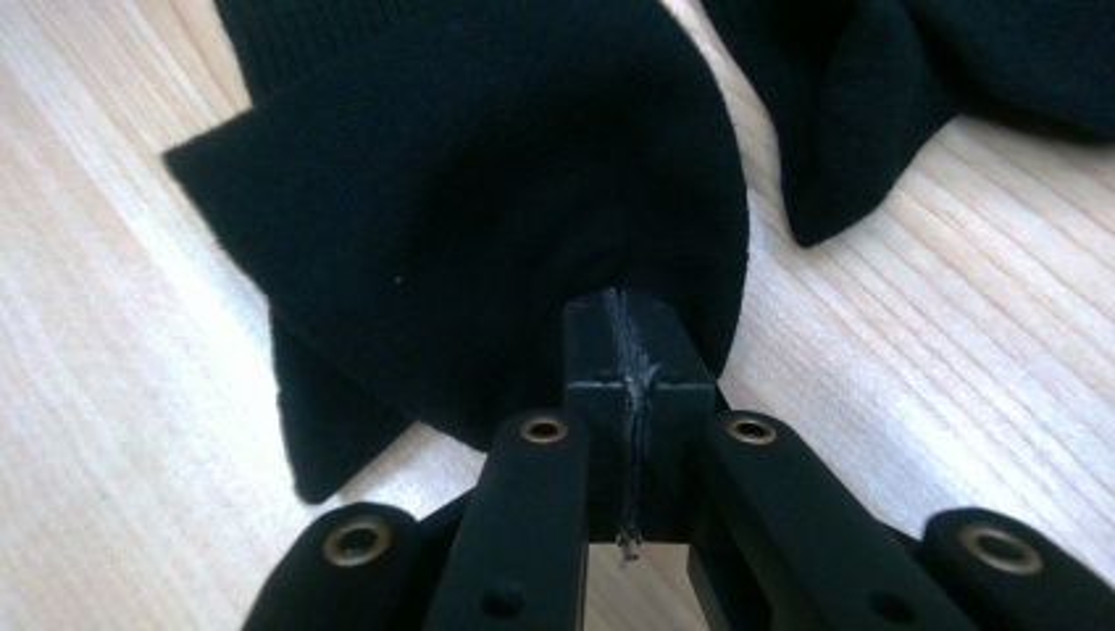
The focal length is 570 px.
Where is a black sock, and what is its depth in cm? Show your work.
Location: (606, 203)
Edge pixels: (265, 291), (733, 139)
Span in pixels = √((733 − 265)² + (291 − 139)²) = 492 px
Physical span ≈ 7.9 cm
Distance = focal length × physical span ÷ span in pixels = 570 × 7.9 ÷ 492 = 9.2 cm
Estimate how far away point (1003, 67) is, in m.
0.12
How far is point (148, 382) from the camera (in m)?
0.12
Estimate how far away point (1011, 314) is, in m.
0.11
